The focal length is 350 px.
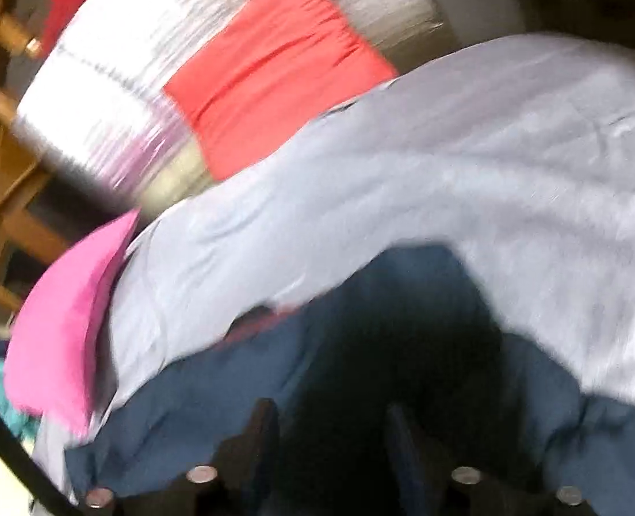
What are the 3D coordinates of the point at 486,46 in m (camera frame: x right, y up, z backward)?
(0.226, 0.305, -0.385)

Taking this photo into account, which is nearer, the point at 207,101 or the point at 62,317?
the point at 62,317

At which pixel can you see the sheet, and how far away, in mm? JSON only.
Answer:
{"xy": [582, 186], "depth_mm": 182}

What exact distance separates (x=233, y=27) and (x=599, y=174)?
685 millimetres

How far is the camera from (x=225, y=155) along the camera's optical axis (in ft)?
2.073

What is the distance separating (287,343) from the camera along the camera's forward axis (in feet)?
0.548

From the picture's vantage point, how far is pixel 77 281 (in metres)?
0.479

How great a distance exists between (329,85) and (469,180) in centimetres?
38.7

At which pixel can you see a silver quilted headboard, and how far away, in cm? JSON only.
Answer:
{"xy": [209, 24], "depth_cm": 61.8}

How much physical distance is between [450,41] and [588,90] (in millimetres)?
545

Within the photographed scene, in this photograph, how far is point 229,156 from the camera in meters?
0.628

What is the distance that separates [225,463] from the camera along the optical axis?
0.074m

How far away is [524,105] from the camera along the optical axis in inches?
10.39

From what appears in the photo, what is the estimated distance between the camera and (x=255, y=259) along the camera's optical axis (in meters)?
0.389

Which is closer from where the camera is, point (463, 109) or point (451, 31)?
point (463, 109)

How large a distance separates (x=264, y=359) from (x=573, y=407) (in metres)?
0.140

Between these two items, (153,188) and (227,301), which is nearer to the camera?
(227,301)

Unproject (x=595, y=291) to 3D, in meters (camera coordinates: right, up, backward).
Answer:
(0.147, -0.011, -0.143)

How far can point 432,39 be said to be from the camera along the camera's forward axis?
64.9 centimetres
